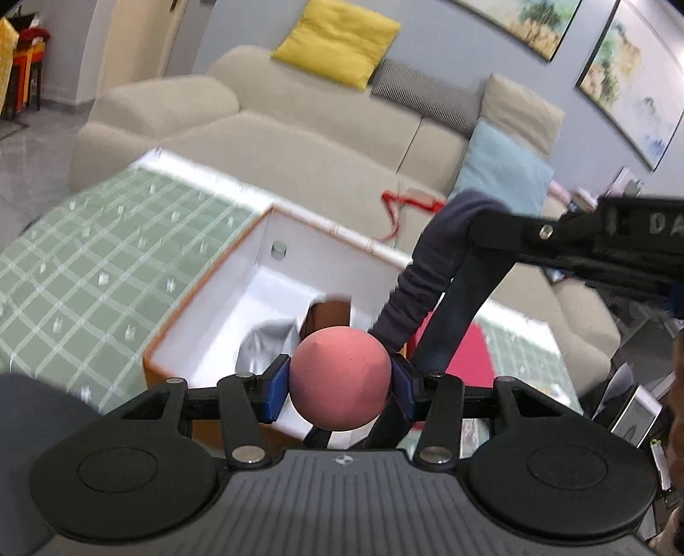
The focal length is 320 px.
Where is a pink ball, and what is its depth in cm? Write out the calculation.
Location: (340, 369)
Edges: (289, 378), (390, 378)
Size in pixels = 390 − 289 = 101 px
Physical size ≈ 4.0 cm
Depth = focal length × physical size ÷ size in pixels = 320 × 4.0 ÷ 101 = 12.7 cm
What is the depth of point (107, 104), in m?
0.63
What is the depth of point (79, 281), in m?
0.31
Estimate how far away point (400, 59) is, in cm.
113.9
